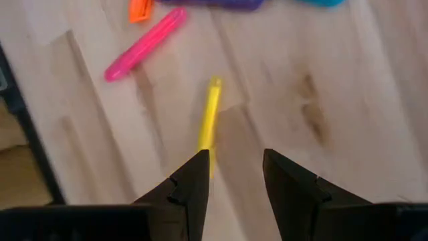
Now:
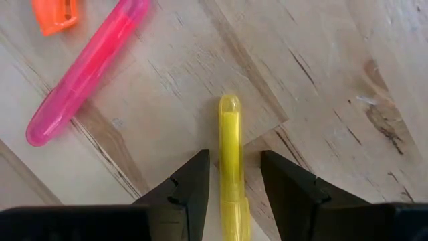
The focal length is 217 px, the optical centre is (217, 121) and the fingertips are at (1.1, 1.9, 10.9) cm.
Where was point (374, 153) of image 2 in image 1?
[304, 137]
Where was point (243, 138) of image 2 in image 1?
[220, 106]
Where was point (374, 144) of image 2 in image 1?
[305, 132]
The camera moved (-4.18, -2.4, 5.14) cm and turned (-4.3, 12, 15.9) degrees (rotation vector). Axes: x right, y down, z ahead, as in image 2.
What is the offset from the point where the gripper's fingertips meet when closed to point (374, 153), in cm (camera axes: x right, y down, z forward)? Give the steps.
Same point in image 1: (304, 137)
Lens distortion: small
With the camera's turn undone = (304, 137) rotated by (4.3, -12, -15.9) degrees = (254, 103)
Disparity in x = 254 - 374 = -120 px
Pixels from centre = 254 - 217 = 37 px
Depth = (focal length * move right - pixels from centre * move ahead) / disparity = (217 * (-4.18) - 37 * 5.14) / (-120) = (-907.06 - 190.18) / (-120) = -1097.24 / (-120) = 9.1 cm
Right of the camera = (x - centre x) * depth / focal length = (374 - 217) * 9.1 / 217 = 6.6 cm
Down from the camera = (y - centre y) * depth / focal length = (153 - 121) * 9.1 / 217 = 1.3 cm
From the fingertips = (right, down, depth) - fingertips = (6.6, 1.3, 9.1) - (1.1, 1.9, 10.9) = (5.5, -0.6, -1.8) cm
Is that point where the fingertips would close? no
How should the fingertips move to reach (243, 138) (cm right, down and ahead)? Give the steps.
Same point in image 1: (220, 106)
Lens distortion: small
With the camera's turn undone = (220, 106) rotated by (4.3, -12, -15.9) degrees = (168, 95)
Disparity in x = 168 - 243 = -75 px
Pixels from centre = 168 - 217 = -49 px
Depth = (focal length * move right - pixels from centre * move ahead) / disparity = (217 * (-4.18) - (-49) * 5.14) / (-75) = (-907.06 - (-251.86)) / (-75) = -655.2 / (-75) = 8.7 cm
Right of the camera = (x - centre x) * depth / focal length = (243 - 217) * 8.7 / 217 = 1.0 cm
Down from the camera = (y - centre y) * depth / focal length = (138 - 121) * 8.7 / 217 = 0.7 cm
From the fingertips = (right, down, depth) - fingertips = (1.0, 0.7, 8.7) - (1.1, 1.9, 10.9) = (-0.1, -1.2, -2.2) cm
Is that point where the fingertips would close? no
